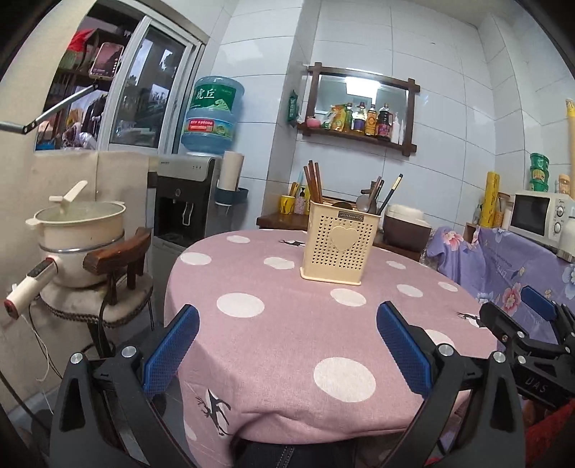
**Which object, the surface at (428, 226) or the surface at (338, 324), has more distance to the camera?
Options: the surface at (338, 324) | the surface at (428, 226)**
the surface at (428, 226)

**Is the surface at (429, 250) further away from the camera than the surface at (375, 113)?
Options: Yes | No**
No

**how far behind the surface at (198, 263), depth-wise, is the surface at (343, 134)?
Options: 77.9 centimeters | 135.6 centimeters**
77.9 centimeters

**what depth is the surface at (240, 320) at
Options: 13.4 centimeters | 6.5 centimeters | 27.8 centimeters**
27.8 centimeters

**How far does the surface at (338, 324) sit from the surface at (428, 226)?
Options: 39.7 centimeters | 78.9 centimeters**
78.9 centimeters

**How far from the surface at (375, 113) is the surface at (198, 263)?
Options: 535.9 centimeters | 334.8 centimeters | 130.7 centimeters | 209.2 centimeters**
130.7 centimeters

